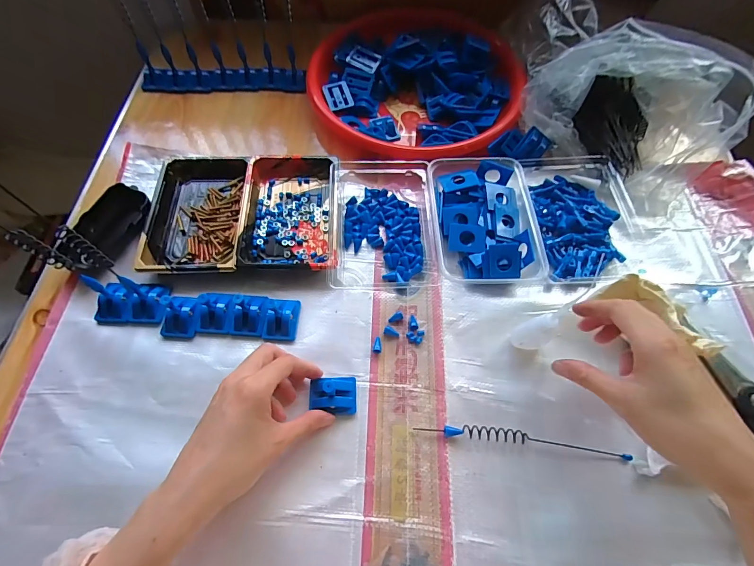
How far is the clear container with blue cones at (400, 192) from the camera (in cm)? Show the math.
Opposite edges: (386, 161), (387, 290)
True span ≈ 15.1 cm
Span in pixels = √((387 - 386)² + (290 - 161)²) = 129 px
Focal length ≈ 380 px
Depth = focal length × true span / span in pixels = 380 × 15.1 / 129 = 44.5 cm
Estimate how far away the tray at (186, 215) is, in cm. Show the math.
Opposite edges: (135, 268), (251, 160)
True span ≈ 18.7 cm
Span in pixels = √((251 - 135)² + (268 - 160)²) = 158 px
Depth = focal length × true span / span in pixels = 380 × 18.7 / 158 = 45.0 cm
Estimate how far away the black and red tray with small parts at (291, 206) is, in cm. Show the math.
Opposite edges: (285, 157), (285, 267)
True span ≈ 13.1 cm
Span in pixels = 267 - 157 = 110 px
Depth = focal length × true span / span in pixels = 380 × 13.1 / 110 = 45.3 cm
